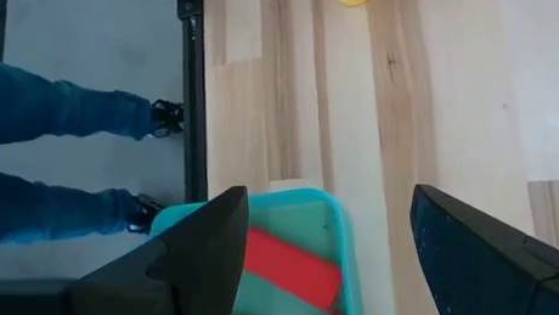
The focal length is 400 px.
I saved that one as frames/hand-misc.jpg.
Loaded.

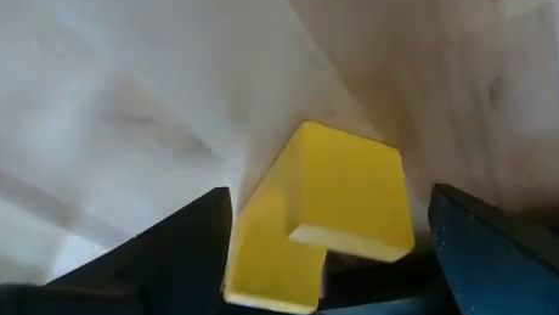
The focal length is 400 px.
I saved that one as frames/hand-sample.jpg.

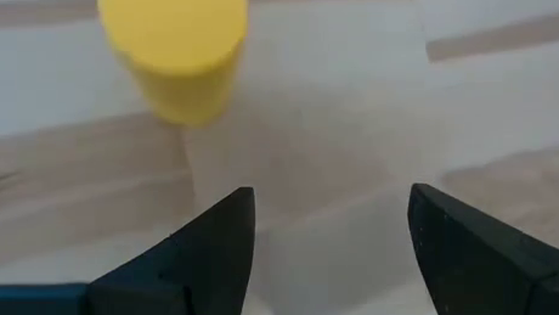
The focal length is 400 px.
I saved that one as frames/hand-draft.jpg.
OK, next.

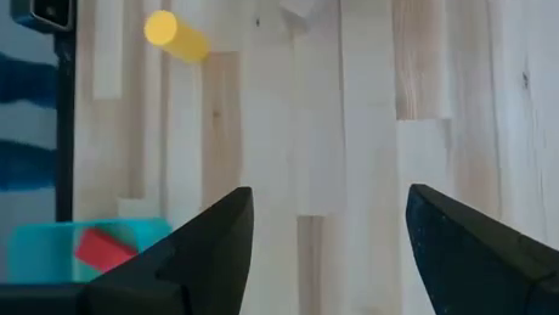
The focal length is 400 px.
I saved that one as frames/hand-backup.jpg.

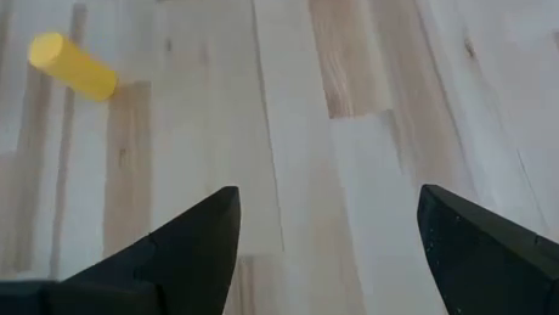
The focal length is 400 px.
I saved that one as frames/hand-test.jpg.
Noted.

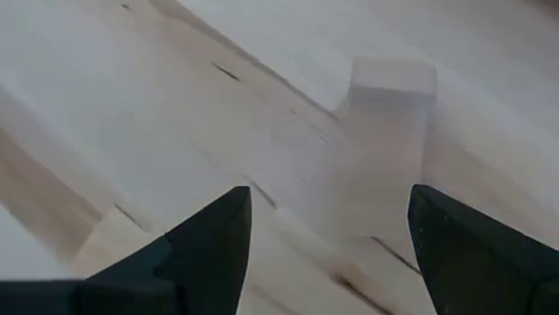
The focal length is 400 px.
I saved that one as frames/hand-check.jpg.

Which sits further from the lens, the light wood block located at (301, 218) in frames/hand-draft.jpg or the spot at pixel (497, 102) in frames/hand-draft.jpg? The spot at pixel (497, 102) in frames/hand-draft.jpg
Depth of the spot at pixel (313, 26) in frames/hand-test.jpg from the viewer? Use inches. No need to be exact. 12 inches
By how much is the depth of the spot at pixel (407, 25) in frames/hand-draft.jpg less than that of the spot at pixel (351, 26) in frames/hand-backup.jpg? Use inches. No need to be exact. 7 inches
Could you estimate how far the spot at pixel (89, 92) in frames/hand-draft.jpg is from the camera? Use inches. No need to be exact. 5 inches
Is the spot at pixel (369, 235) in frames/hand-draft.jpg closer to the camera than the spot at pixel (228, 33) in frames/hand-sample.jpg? No
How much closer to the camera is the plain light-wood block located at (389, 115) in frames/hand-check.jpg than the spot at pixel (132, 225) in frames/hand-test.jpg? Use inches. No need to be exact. 5 inches
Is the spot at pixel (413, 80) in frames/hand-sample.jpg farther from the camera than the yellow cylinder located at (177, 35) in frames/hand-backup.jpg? No
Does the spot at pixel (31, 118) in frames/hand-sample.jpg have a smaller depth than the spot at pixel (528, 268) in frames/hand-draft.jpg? No
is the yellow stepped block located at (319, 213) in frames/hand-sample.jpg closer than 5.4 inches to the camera Yes
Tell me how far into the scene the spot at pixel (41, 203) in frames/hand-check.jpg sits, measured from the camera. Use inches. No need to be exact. 8 inches
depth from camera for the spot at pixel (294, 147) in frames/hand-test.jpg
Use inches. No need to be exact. 11 inches
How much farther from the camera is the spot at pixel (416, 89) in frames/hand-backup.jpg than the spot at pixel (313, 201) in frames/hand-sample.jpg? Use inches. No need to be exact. 9 inches
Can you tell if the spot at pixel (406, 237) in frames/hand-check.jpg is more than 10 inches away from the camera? No
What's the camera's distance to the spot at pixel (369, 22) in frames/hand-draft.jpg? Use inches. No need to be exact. 6 inches
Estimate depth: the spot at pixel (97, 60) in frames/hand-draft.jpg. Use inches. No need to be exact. 5 inches
